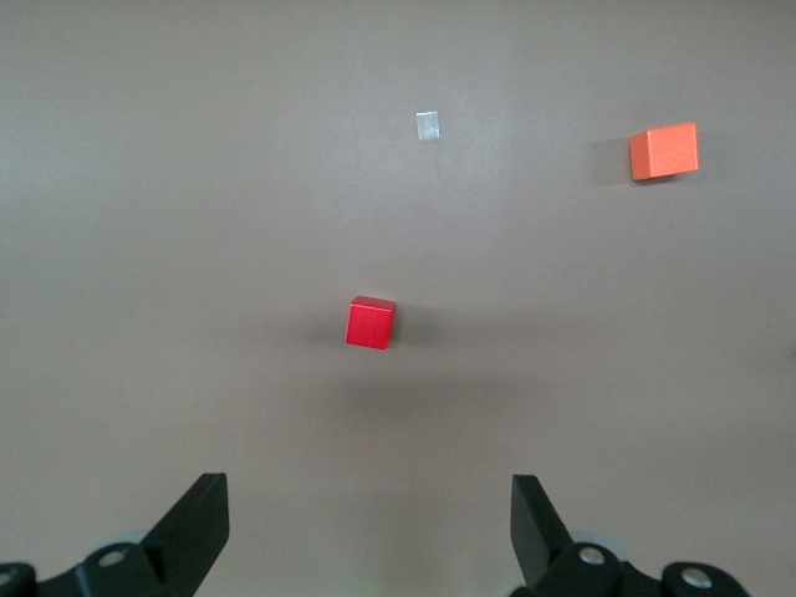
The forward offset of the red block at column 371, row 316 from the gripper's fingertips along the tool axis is 38 centimeters.
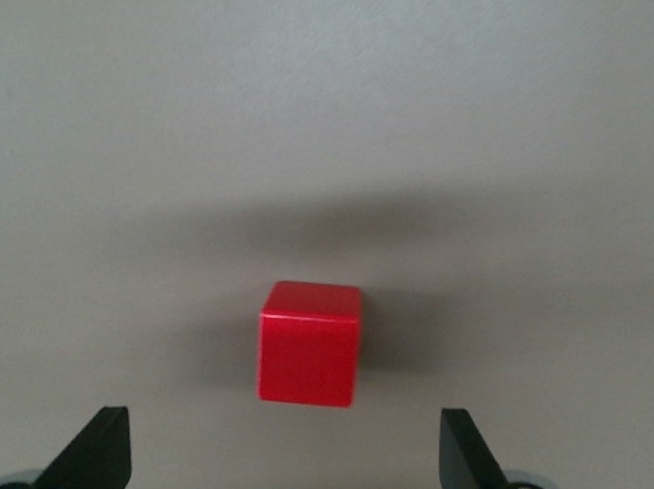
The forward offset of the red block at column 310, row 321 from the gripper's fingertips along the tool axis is 9 centimeters.
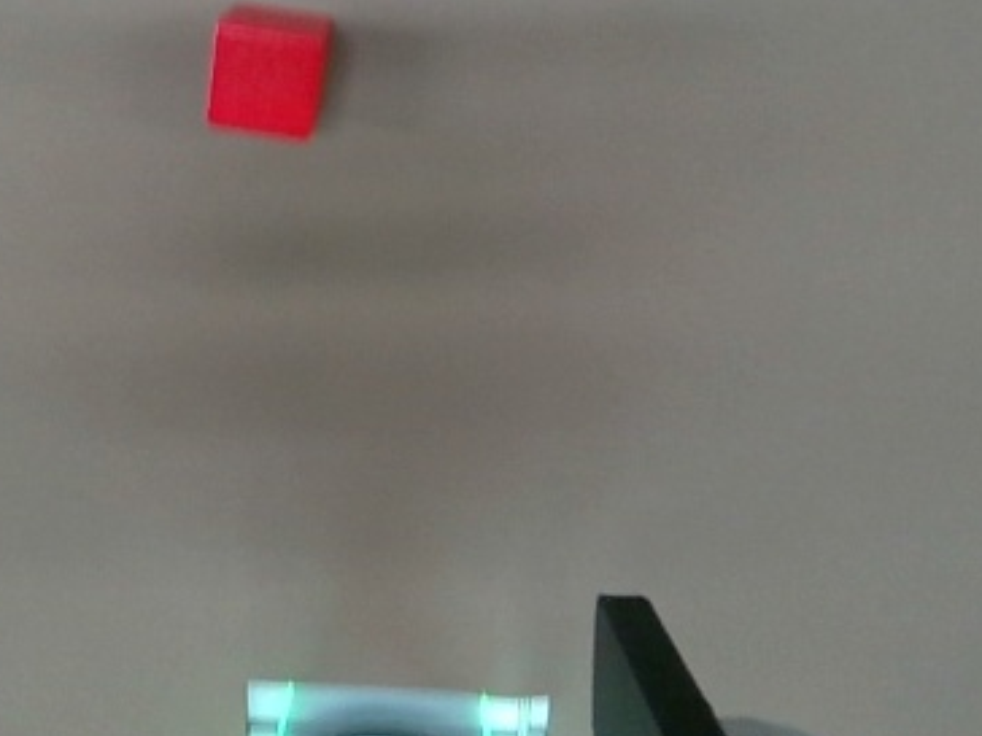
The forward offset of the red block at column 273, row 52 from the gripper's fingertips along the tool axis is 30 centimeters.
